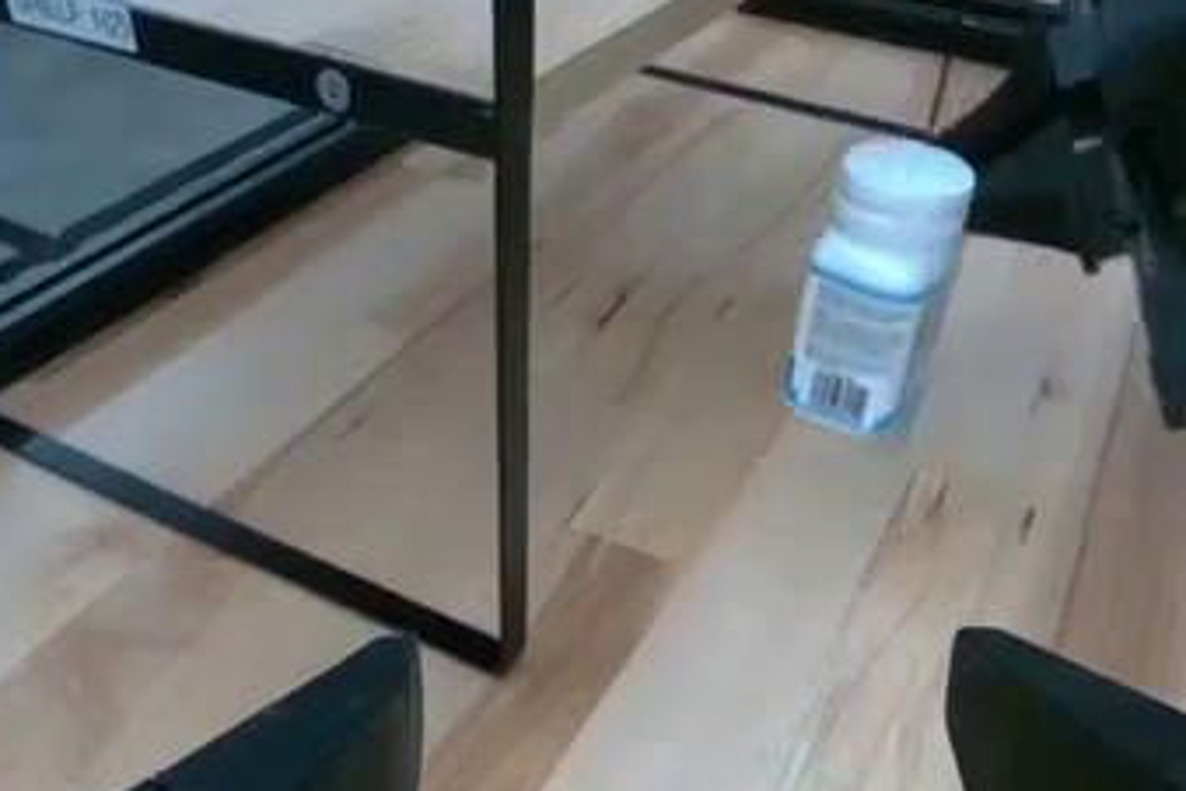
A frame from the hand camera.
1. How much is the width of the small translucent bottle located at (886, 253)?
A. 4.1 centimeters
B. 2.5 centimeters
A
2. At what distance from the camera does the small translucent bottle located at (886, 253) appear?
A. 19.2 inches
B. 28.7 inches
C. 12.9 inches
C
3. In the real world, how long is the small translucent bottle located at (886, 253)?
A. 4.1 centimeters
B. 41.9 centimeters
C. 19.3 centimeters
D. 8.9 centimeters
D
